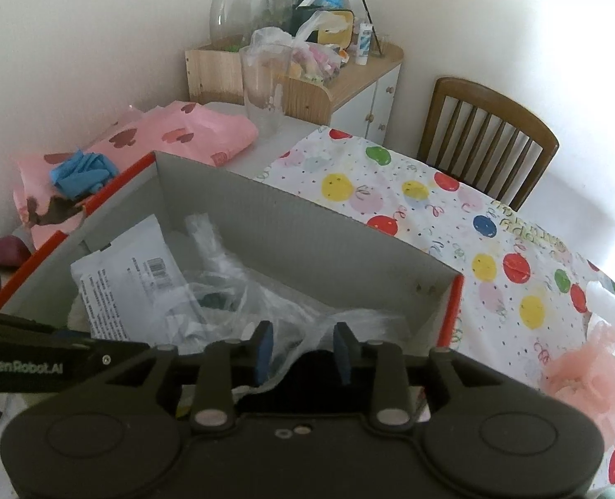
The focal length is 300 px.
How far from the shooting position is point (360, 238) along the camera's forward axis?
0.209 meters

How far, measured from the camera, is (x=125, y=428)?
0.148 feet

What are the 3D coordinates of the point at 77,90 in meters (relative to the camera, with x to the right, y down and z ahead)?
(-0.387, -0.273, 0.358)

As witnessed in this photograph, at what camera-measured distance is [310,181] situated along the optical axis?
15.36 inches

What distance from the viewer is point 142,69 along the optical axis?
0.461 metres

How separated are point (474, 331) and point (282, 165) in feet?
1.032

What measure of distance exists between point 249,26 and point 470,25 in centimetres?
67.8

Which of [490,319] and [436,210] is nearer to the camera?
[490,319]

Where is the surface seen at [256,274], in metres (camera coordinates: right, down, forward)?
(-0.048, 0.024, 0.291)

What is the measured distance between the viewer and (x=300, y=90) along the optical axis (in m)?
0.477

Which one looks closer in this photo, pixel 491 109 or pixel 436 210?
pixel 436 210

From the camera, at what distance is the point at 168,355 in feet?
0.264

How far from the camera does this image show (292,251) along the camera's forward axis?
0.250 metres

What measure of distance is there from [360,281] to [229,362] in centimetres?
16.7

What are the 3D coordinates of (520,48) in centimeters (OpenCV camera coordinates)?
(65.6, -62.3, 62.0)

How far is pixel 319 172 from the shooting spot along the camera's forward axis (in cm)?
40.3

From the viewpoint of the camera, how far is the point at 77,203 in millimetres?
333

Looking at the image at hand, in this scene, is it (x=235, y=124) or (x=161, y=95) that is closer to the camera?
(x=235, y=124)

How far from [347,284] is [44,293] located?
252mm

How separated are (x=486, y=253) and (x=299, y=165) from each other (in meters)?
0.272

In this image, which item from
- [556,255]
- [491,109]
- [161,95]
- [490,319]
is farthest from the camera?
[491,109]

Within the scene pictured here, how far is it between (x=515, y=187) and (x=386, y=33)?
0.674m

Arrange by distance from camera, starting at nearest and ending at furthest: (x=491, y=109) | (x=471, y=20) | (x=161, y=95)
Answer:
(x=161, y=95)
(x=471, y=20)
(x=491, y=109)
